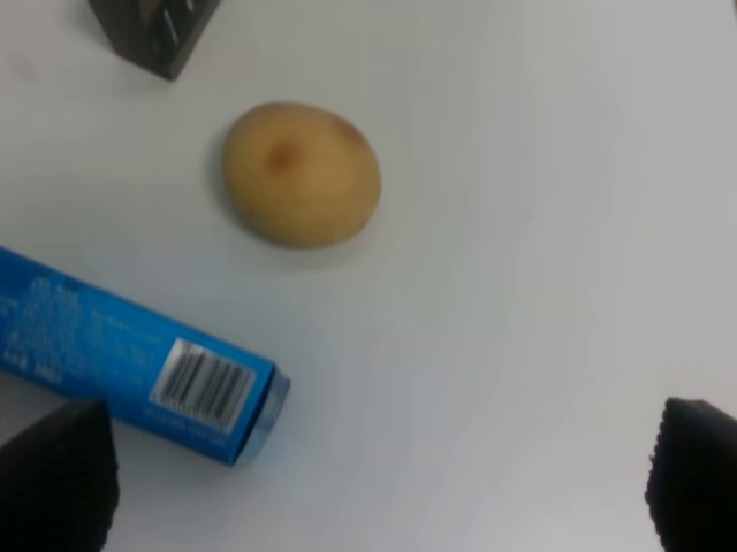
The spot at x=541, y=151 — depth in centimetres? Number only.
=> 36.5
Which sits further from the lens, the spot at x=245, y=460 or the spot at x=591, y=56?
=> spot at x=591, y=56
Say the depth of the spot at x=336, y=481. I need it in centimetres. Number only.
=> 32.2
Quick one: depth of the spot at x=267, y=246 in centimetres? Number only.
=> 34.6
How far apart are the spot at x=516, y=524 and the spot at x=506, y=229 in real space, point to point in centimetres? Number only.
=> 14.2
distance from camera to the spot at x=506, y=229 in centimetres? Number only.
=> 35.4
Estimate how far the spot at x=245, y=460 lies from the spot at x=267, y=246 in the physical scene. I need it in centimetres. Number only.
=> 10.7
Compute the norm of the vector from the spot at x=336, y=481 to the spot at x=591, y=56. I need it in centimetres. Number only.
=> 26.0
